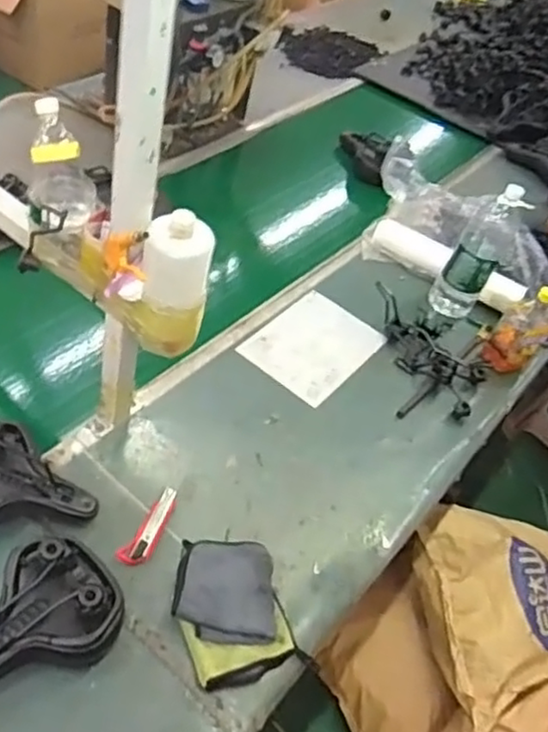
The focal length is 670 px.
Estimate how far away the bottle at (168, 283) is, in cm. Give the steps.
Opposite edges: (188, 209), (158, 354)
Physical size ≈ 21.4 cm
Size in pixels = sqrt((188 - 158)^2 + (354 - 209)^2) = 148 px
Depth = focal length * physical size / size in pixels = 670 * 21.4 / 148 = 96.9 cm
